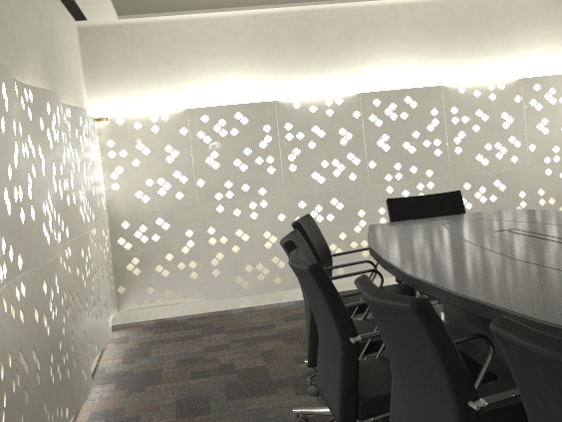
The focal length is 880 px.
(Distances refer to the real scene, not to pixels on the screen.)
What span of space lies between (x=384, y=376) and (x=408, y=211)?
7.14ft

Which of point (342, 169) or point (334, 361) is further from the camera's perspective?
point (342, 169)

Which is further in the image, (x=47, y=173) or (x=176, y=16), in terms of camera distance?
(x=176, y=16)

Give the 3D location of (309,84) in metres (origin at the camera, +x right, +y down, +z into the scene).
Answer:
(0.20, -0.89, 6.20)

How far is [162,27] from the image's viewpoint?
607 centimetres

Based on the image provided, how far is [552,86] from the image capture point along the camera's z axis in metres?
6.24

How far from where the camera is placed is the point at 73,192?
4243 millimetres

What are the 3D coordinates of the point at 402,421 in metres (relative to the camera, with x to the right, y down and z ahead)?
(0.27, 0.47, 1.98)

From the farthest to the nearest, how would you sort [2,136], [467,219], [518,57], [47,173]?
[518,57], [467,219], [47,173], [2,136]

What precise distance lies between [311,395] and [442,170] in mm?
2796

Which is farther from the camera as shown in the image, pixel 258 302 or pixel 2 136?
pixel 258 302

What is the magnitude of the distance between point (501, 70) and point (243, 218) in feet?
7.14

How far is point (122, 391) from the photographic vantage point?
4308 millimetres

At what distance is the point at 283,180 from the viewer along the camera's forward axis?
6074mm

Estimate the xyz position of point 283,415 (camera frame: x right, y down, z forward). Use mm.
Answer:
(12, 824, 3606)

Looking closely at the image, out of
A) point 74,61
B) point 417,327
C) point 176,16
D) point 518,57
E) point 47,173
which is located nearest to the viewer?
point 417,327

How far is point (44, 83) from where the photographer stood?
13.6ft

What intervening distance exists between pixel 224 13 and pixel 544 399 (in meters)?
4.92

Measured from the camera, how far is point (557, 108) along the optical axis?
247 inches

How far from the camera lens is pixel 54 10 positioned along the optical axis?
15.7 ft

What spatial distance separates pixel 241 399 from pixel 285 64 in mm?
2923

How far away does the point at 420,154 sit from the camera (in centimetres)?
618

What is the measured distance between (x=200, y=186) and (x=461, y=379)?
15.0 ft
